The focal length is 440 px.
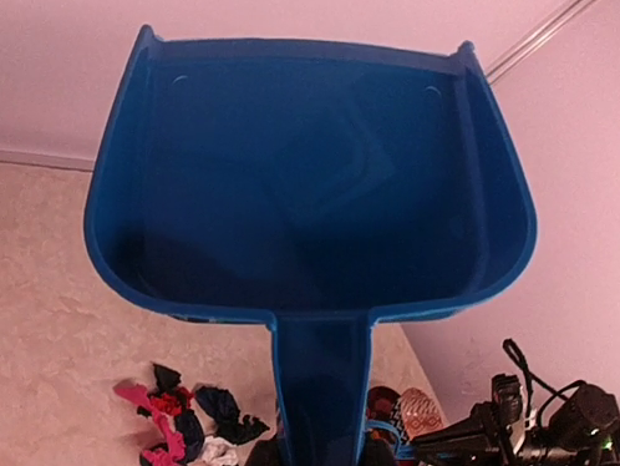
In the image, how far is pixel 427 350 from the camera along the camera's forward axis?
3.081ft

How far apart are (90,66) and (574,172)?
83.8cm

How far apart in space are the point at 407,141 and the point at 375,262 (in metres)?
0.041

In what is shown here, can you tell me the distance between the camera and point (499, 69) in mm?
839

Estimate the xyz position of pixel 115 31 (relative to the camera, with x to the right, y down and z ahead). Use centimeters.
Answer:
(-22.4, -23.2, 43.8)

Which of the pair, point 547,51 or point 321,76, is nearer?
point 321,76

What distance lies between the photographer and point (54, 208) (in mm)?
495

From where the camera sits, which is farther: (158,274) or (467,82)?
(467,82)

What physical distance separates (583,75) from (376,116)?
85.0 cm

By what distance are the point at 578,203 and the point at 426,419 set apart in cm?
49.8

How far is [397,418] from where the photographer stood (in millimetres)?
639

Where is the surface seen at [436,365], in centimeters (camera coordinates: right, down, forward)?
(28.1, 29.4, 92.1)

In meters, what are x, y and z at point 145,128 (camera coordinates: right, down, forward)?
(-0.051, -0.032, 0.128)

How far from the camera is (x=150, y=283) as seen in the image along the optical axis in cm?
11.4

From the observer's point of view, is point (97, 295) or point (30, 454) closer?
point (30, 454)

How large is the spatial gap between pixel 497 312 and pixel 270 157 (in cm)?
83.7

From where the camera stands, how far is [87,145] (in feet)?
1.852

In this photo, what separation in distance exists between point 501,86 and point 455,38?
205mm

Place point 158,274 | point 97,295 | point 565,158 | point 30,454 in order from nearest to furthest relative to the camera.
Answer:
1. point 158,274
2. point 30,454
3. point 97,295
4. point 565,158

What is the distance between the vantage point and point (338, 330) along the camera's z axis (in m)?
0.085

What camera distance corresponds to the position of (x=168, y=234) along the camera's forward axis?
119 millimetres

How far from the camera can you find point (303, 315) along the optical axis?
0.283 feet

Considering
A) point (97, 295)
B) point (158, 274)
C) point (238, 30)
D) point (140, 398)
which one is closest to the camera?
point (158, 274)
